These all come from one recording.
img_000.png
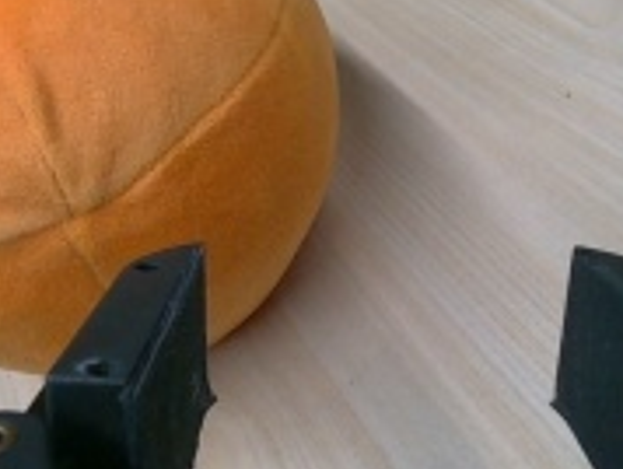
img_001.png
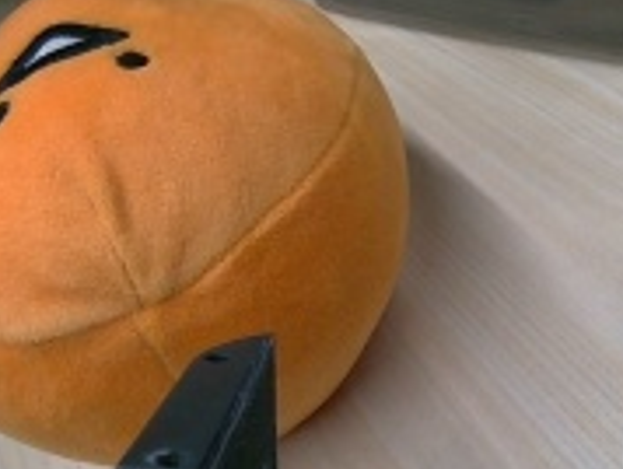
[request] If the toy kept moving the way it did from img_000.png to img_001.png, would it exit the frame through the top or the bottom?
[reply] the bottom
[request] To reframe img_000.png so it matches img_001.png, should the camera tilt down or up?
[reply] up
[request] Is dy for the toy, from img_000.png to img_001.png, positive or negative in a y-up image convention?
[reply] negative
